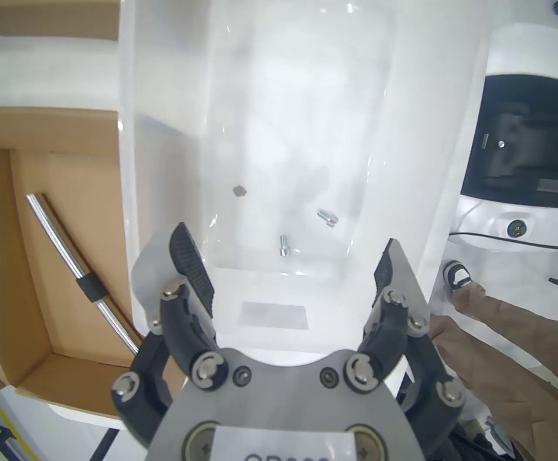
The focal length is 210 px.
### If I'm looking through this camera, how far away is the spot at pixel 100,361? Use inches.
10.4in

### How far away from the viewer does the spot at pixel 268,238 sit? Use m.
0.236m

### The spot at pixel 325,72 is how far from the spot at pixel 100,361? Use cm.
43.6cm

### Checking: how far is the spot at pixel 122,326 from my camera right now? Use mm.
251mm

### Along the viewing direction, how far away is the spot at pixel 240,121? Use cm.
20.0cm

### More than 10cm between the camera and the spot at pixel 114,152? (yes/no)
yes

